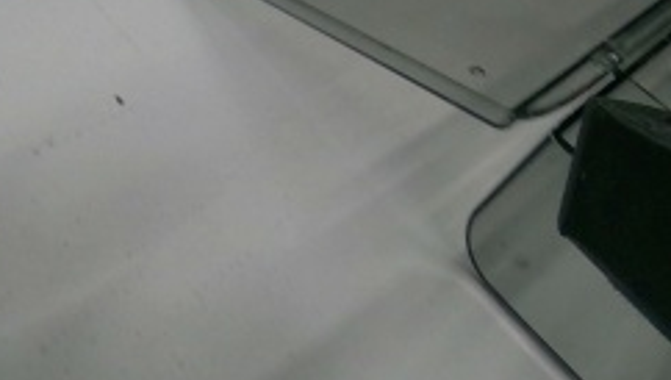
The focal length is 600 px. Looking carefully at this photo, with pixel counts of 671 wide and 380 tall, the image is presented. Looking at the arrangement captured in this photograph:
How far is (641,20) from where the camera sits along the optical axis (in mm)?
151

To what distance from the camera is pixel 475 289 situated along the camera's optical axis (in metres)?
0.149

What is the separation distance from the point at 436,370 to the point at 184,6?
11.4 cm

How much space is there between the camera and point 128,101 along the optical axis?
142 millimetres

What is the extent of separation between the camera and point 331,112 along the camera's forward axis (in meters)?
0.162

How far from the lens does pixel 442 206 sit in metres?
0.158

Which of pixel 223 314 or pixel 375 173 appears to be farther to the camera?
pixel 375 173

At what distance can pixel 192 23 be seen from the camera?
0.533ft

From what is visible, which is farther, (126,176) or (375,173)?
(375,173)

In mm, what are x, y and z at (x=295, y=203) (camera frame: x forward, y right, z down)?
(143, -10, 3)

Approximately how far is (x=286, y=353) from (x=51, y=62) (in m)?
0.090

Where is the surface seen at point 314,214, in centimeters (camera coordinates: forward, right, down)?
(14.4, -0.5, 0.6)

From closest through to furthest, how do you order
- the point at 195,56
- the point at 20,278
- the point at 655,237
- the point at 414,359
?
the point at 655,237 → the point at 20,278 → the point at 414,359 → the point at 195,56

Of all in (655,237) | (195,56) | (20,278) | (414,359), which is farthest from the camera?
(195,56)

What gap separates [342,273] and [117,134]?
0.201 feet

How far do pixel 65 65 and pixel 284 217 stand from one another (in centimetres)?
6.7

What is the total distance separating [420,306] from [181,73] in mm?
82

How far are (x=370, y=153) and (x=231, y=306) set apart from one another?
57 mm

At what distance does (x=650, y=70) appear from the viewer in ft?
0.715

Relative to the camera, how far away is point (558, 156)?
181 mm

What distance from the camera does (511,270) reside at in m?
0.154

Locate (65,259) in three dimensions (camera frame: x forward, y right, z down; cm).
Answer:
(11.7, -5.5, 1.4)

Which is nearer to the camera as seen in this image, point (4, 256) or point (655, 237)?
point (655, 237)
